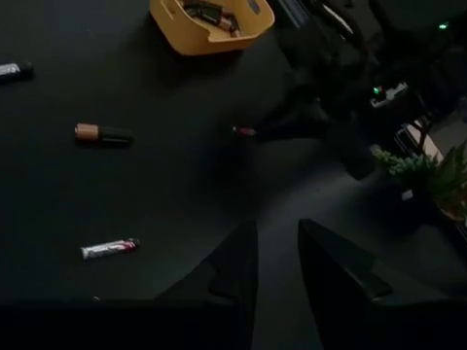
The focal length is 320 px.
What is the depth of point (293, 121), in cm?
33.3
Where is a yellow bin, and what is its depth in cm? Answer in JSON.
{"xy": [197, 38], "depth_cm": 36.2}
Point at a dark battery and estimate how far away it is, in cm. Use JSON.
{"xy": [11, 72], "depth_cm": 26.6}
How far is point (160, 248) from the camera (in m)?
0.281
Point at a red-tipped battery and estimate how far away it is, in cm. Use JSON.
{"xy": [124, 246], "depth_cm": 26.0}
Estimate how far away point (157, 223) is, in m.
0.289
